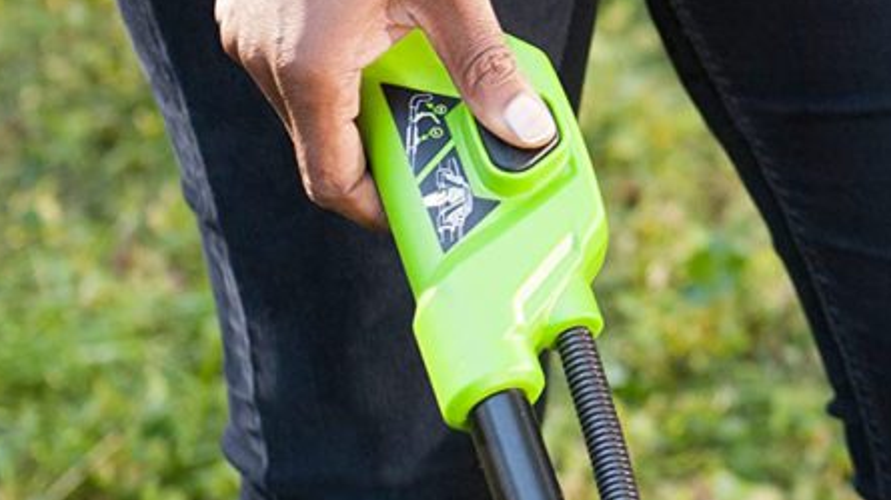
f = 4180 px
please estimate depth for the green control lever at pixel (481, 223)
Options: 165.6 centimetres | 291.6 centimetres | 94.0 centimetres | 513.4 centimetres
165.6 centimetres
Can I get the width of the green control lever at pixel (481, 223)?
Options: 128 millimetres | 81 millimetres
81 millimetres
